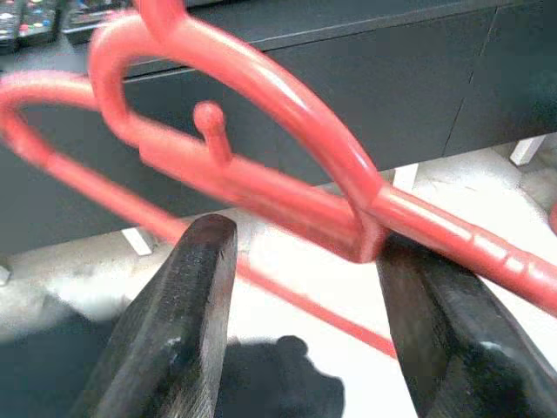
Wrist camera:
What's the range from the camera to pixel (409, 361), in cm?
That's 7.6 cm.
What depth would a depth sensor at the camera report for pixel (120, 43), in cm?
It's about 7.0 cm away.
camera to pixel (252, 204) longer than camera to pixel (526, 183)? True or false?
False.
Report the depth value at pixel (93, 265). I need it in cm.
That's 94.3 cm.
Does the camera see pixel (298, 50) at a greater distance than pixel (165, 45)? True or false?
True.
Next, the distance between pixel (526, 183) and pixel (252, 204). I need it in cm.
Roughly 115.4 cm.
